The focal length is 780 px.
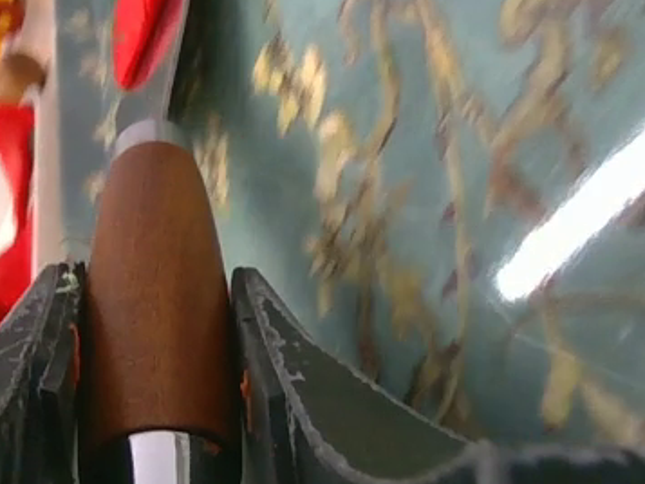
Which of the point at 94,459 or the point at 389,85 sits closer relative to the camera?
the point at 94,459

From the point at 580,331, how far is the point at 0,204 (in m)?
0.407

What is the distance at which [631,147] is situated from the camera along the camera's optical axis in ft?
0.338

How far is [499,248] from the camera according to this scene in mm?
119

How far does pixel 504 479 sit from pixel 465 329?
88 millimetres

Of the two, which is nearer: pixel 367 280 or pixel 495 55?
pixel 495 55

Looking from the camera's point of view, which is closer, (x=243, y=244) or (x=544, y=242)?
(x=544, y=242)

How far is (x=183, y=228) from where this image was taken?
0.136 m

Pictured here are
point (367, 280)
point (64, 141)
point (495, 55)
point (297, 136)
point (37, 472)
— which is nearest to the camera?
point (37, 472)

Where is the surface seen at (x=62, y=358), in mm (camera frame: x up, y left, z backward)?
(-15, 32, -95)

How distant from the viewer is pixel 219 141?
0.668ft

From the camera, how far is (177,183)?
0.474 feet

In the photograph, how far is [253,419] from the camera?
96 mm

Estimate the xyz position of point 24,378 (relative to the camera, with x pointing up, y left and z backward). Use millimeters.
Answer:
(-16, 34, -86)

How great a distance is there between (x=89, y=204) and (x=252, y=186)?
0.378ft

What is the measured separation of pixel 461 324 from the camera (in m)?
0.124

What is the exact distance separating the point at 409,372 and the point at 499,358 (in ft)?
0.063

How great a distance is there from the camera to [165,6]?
0.704ft

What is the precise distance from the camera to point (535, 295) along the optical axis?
11.3 centimetres

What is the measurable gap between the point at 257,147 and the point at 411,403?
78 mm

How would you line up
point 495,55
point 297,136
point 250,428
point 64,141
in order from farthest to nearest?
point 64,141 > point 297,136 > point 495,55 > point 250,428

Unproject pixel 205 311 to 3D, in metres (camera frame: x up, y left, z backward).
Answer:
(-0.011, 0.019, -0.125)

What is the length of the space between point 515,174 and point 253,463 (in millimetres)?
55
